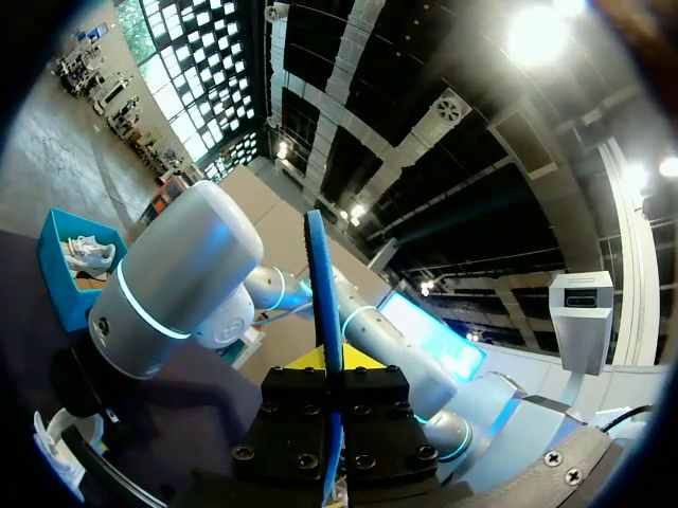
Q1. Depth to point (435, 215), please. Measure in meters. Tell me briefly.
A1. Along the camera's viewing axis, point (435, 215) is 6.34 m out.

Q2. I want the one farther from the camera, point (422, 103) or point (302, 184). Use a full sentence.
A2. Comparing point (422, 103) with point (302, 184), the object at greater depth is point (302, 184).

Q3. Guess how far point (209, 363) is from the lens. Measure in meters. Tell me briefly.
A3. The distance from the camera to point (209, 363) is 0.75 m.

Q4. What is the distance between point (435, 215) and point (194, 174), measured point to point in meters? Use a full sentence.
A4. Point (194, 174) lies at a distance from point (435, 215) of about 6.43 m.

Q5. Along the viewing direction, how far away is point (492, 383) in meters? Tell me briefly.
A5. The camera's distance to point (492, 383) comes out to 0.39 m.

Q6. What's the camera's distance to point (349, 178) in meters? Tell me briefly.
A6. Along the camera's viewing axis, point (349, 178) is 7.68 m out.

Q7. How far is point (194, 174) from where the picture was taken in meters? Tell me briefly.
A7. In camera coordinates, point (194, 174) has a depth of 3.29 m.

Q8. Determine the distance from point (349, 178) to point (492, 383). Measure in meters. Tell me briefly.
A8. As the crow flies, point (349, 178) to point (492, 383) is 7.97 m.

